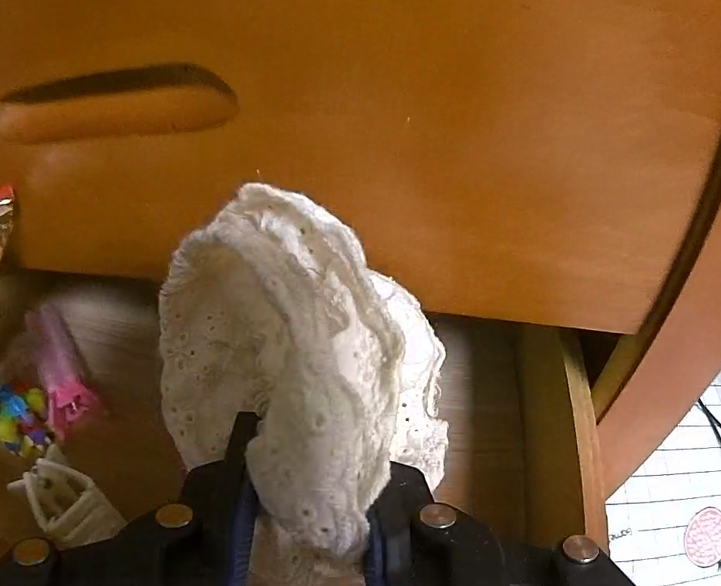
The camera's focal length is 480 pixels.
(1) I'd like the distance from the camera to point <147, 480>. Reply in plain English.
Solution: Depth: 20.7 cm.
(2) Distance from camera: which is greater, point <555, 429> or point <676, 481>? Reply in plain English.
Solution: point <676, 481>
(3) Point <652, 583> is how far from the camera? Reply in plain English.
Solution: Roughly 30.8 cm.
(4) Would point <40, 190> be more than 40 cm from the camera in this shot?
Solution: no
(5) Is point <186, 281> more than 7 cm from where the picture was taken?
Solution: yes
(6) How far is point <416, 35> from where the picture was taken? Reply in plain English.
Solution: Looks like 10.1 cm.
